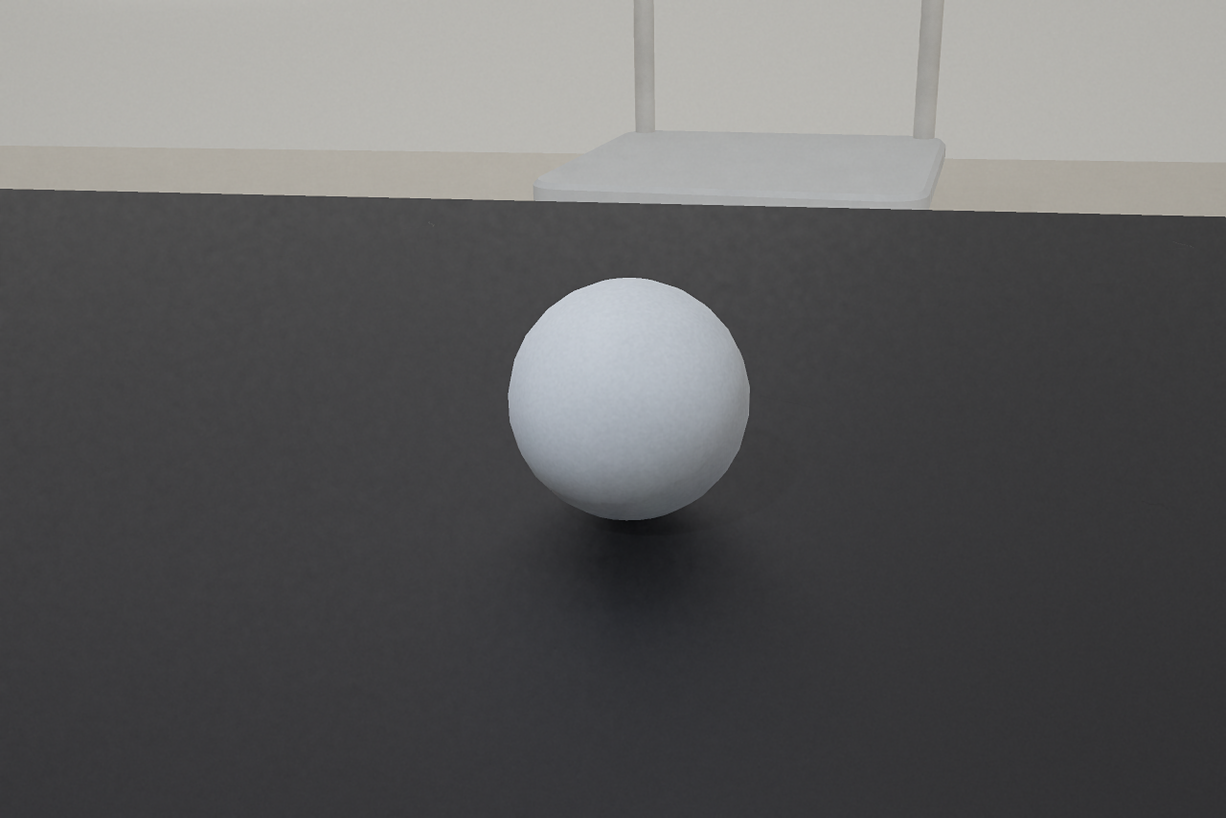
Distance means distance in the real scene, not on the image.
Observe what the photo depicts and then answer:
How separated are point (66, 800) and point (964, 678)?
4.68 inches

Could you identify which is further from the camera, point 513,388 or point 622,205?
point 622,205

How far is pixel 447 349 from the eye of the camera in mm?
314

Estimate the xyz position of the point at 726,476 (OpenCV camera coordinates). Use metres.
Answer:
(0.022, 0.013, 0.235)

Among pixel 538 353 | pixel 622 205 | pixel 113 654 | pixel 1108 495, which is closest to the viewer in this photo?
pixel 113 654

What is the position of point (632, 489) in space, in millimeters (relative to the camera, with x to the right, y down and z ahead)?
(3, 13, 200)

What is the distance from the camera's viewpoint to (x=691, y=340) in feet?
0.65

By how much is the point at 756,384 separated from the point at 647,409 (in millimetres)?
94

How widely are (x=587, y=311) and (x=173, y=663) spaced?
8.4cm

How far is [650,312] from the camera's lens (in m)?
0.20

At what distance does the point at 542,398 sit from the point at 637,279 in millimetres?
29

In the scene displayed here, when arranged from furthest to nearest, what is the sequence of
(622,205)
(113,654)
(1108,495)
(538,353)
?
(622,205)
(1108,495)
(538,353)
(113,654)

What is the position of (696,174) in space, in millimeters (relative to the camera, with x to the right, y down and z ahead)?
(95, -266, 1374)

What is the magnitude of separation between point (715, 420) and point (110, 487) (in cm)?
12.2

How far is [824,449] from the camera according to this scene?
247 millimetres

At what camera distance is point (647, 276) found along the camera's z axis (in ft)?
1.24

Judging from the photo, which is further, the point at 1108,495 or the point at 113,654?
the point at 1108,495

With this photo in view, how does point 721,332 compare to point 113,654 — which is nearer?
point 113,654

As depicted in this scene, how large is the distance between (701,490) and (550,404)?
3.1 centimetres

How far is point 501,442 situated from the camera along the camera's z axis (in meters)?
0.25

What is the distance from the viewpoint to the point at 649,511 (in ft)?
0.68

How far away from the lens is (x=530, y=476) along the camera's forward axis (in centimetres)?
23.8

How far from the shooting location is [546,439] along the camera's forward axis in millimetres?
201
